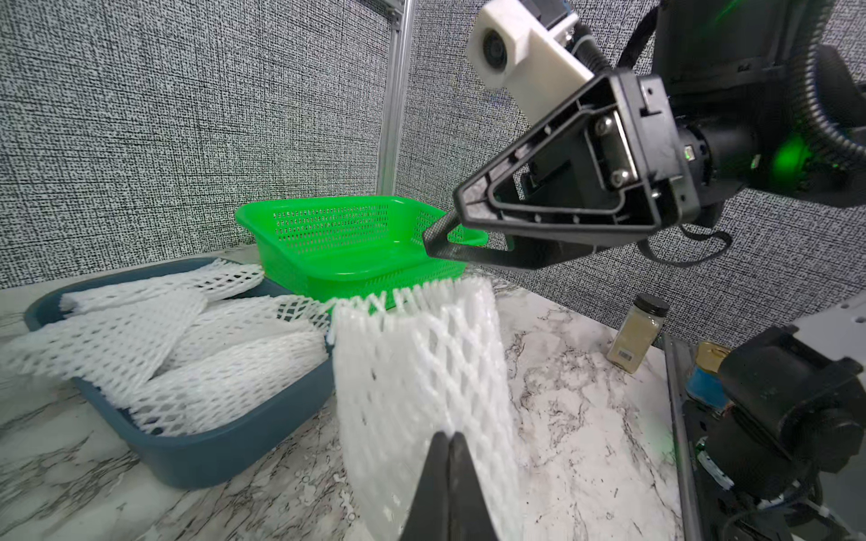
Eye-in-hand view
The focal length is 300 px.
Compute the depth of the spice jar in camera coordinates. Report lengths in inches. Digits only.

17.1

